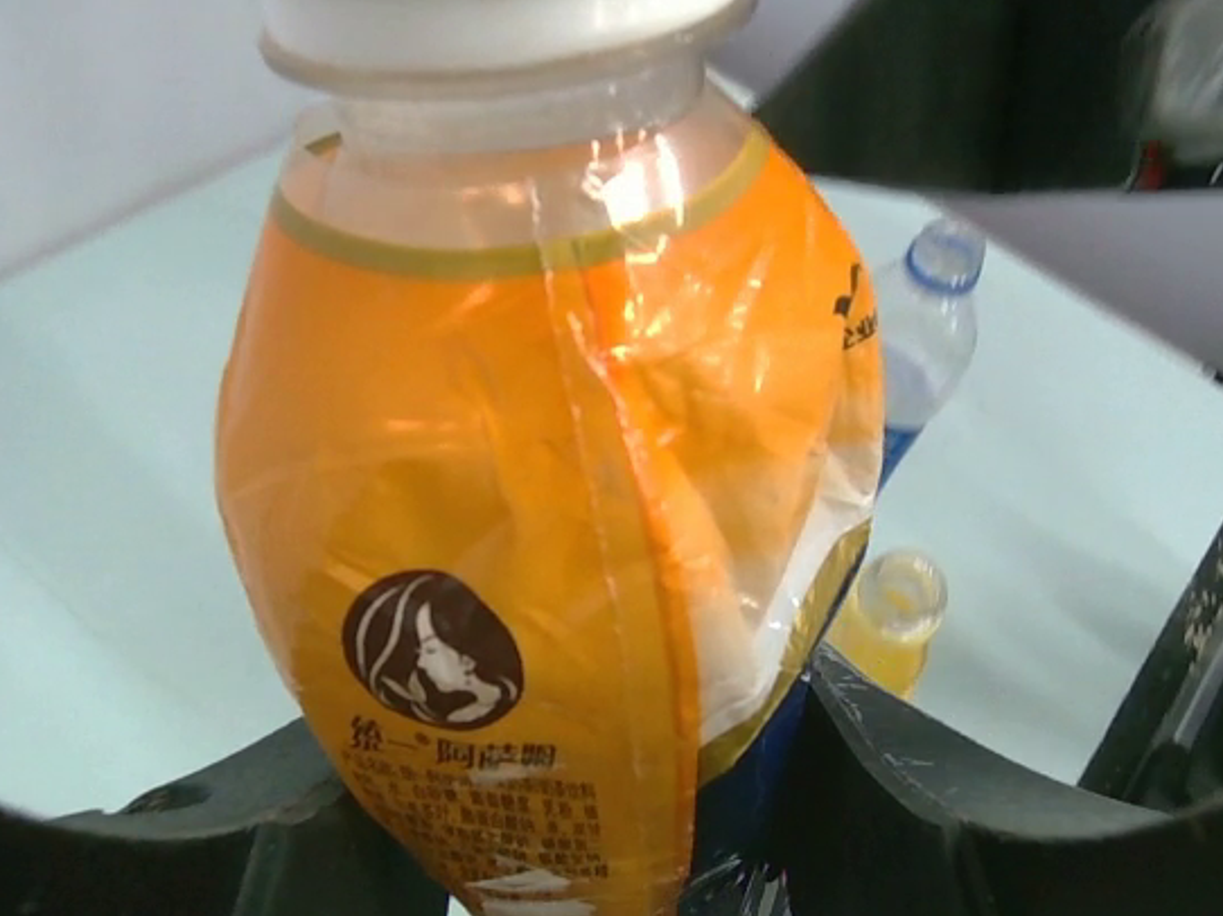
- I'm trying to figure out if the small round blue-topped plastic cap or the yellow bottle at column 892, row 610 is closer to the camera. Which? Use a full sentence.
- The small round blue-topped plastic cap and the yellow bottle at column 892, row 610 differ in depth, and the closer of them is the yellow bottle.
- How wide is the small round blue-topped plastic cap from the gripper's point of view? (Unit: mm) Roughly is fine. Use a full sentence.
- In reality, the small round blue-topped plastic cap is 29 mm wide.
